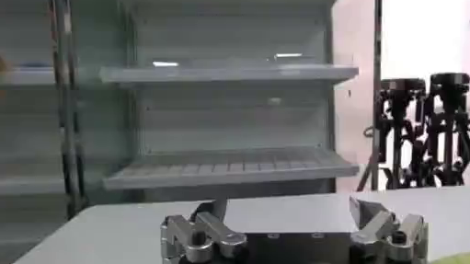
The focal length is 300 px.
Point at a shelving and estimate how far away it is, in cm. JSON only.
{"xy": [191, 168], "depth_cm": 114.9}
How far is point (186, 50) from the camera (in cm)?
138.9
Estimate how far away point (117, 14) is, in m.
1.227
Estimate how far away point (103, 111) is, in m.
1.089
